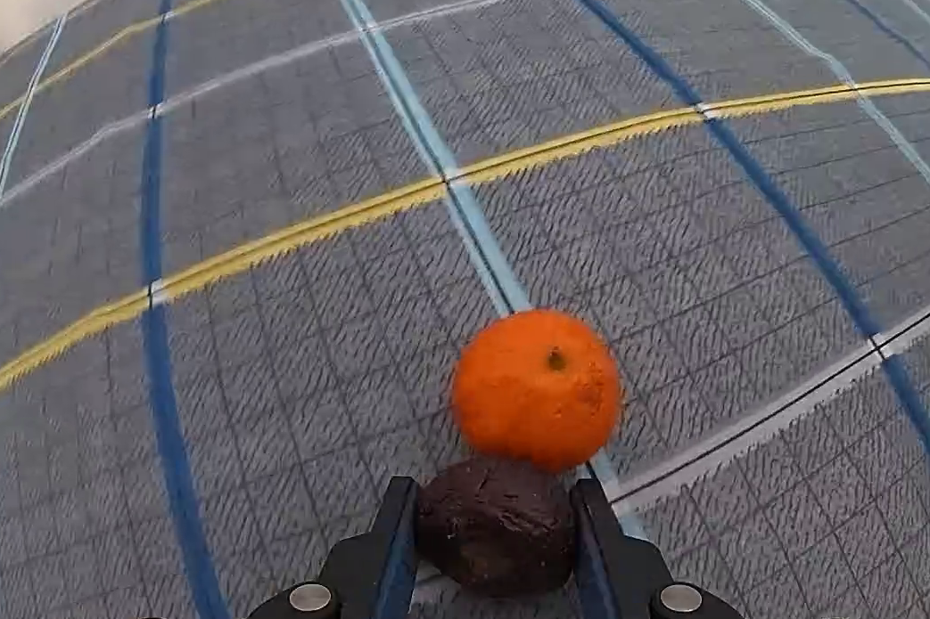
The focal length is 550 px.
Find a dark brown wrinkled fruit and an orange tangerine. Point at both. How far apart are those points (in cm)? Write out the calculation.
Dark brown wrinkled fruit: at (497, 537), depth ≈ 10.0 cm
Orange tangerine: at (535, 401), depth ≈ 11.0 cm
Difference in the image plane ≈ 2.7 cm
Depth difference = 11.0 - 10.0 = 1.0 cm
Total distance = √(difference in the image plane² + depth difference²) = √(2.7² + 1.0²) = 2.9 cm
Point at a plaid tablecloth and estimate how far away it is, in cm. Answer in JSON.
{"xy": [312, 301], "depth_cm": 15.1}
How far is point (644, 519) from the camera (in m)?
0.125
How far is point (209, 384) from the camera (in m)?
0.140
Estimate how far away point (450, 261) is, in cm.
15.6
